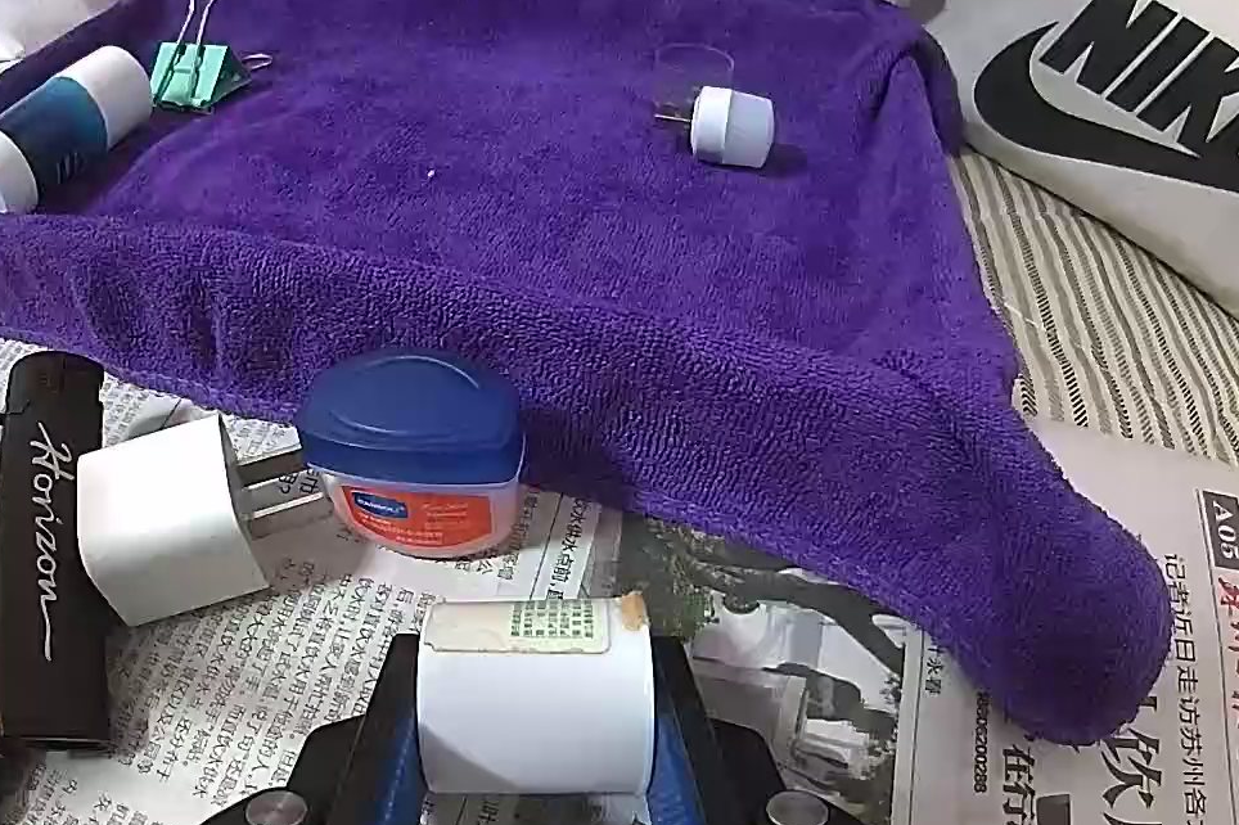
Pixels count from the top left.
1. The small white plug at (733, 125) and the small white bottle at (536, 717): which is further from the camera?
the small white plug
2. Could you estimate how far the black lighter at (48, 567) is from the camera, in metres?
Estimated at 0.117m.
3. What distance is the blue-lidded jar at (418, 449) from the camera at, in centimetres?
Estimated at 11.5cm.
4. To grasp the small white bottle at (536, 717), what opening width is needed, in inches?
About 1.2in across.
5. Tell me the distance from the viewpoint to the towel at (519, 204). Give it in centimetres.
Its depth is about 20.6cm.
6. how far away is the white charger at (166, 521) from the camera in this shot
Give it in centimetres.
Approximately 11.6cm.
